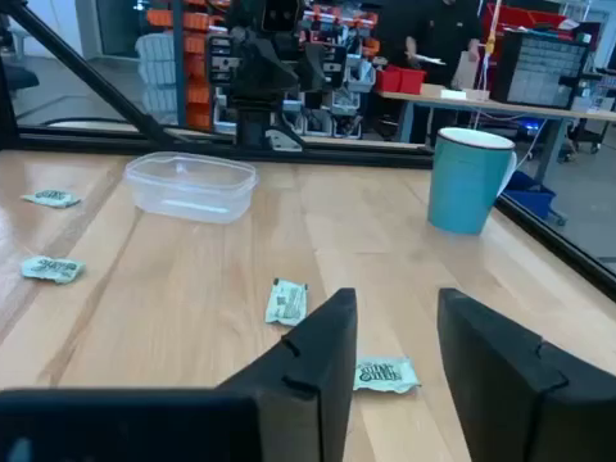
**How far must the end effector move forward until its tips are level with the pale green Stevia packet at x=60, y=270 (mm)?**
226

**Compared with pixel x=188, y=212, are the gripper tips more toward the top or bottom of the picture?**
bottom

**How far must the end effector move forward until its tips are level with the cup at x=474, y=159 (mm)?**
389

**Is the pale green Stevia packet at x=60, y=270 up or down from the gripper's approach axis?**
down

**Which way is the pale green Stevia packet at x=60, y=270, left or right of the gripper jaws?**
left

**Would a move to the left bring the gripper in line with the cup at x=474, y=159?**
no

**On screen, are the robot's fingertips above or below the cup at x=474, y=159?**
below

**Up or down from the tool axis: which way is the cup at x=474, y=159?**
down

